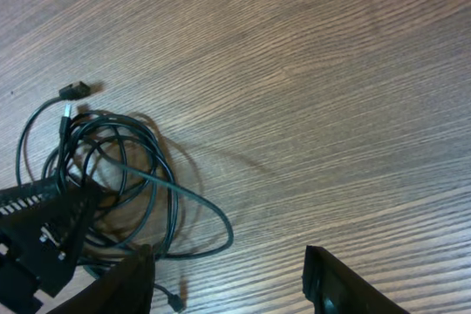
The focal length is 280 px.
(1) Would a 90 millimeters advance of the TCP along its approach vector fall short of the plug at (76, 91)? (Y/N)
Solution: Y
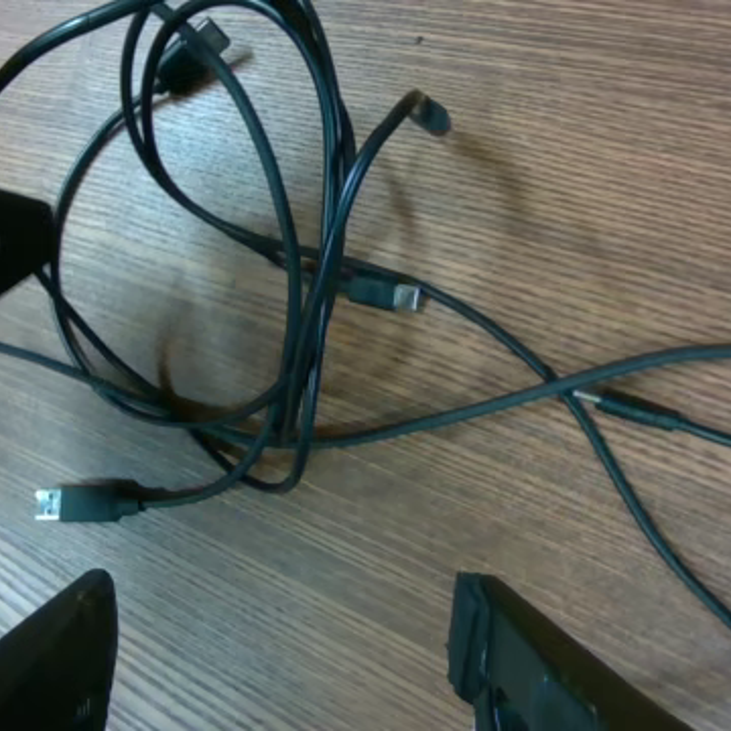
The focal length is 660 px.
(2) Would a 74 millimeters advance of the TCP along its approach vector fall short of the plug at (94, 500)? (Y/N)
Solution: Y
